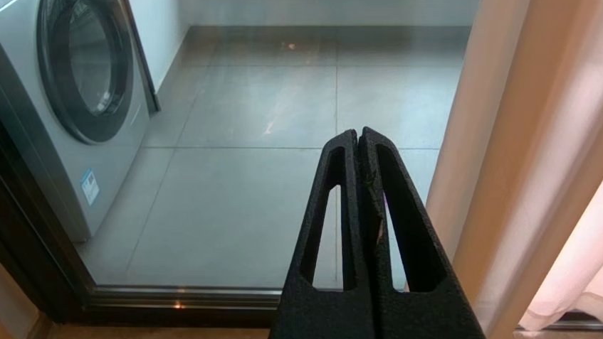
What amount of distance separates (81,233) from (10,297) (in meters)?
0.225

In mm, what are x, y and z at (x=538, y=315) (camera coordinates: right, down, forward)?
(545, 337, 1025)

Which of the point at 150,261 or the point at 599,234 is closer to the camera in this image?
the point at 599,234

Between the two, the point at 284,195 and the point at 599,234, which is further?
the point at 284,195

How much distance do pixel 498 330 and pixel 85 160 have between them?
40.67 inches

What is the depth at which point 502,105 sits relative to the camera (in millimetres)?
458

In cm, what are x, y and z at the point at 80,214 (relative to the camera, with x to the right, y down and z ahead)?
(-56.8, 11.7, 120.6)

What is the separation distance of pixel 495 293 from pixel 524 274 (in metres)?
0.065

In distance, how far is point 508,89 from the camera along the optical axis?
1.483 ft

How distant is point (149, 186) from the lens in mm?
1359

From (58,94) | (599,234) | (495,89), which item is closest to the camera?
(495,89)

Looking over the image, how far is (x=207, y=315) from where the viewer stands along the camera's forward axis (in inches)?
43.64

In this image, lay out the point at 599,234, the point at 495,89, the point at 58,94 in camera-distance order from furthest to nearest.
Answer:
the point at 58,94 > the point at 599,234 > the point at 495,89

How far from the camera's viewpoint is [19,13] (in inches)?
37.48

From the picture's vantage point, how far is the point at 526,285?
2.184 feet

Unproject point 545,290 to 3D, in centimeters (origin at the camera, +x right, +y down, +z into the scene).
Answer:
(52.5, 26.0, 95.8)

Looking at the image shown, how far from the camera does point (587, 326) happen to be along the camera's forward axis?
1.081 m

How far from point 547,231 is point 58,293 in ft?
3.351

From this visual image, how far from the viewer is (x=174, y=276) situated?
121.7cm

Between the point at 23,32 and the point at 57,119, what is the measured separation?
209mm

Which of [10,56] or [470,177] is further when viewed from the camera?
[10,56]

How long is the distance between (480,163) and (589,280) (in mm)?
672

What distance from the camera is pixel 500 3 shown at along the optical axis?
371 millimetres
